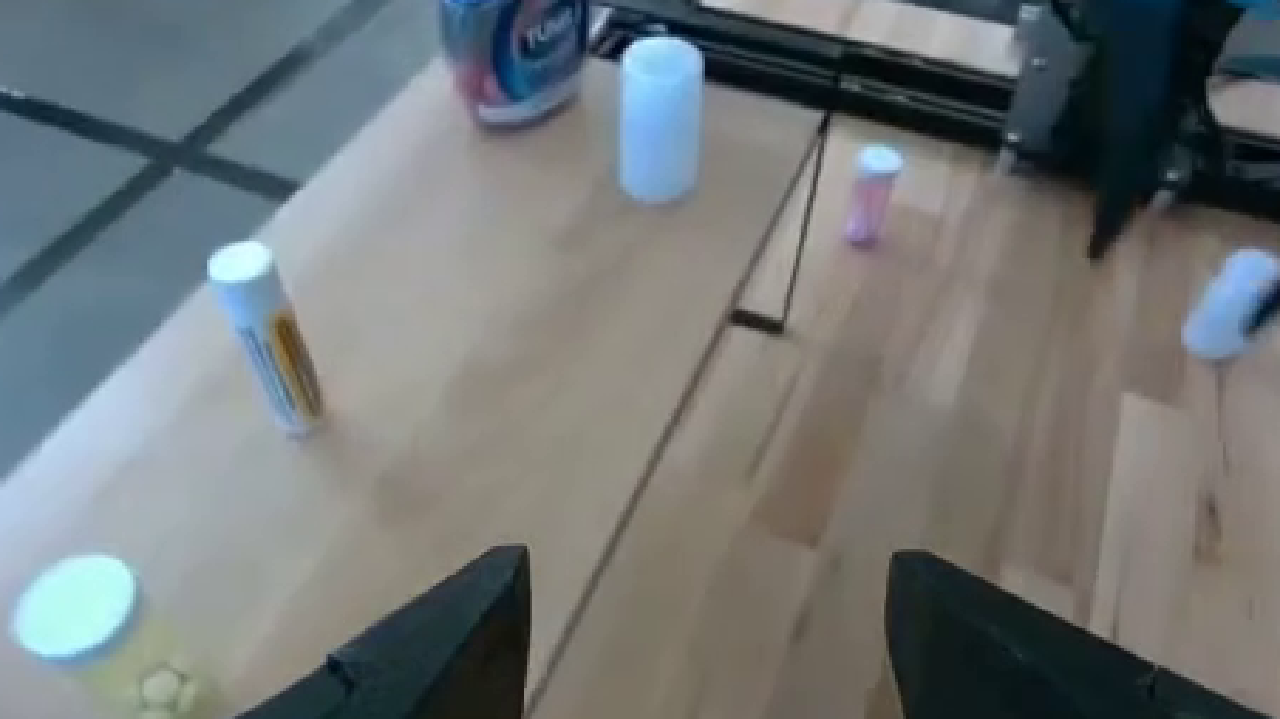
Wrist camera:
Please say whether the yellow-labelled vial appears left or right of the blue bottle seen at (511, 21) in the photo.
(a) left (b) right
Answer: a
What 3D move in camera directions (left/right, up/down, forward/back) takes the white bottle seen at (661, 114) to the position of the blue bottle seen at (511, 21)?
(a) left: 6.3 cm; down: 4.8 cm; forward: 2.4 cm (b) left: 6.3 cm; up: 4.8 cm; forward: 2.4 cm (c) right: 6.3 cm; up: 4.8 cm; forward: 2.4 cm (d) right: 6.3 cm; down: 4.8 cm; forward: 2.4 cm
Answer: b
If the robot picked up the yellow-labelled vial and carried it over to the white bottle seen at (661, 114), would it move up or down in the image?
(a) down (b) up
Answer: b
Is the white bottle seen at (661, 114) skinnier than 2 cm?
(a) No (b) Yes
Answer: a
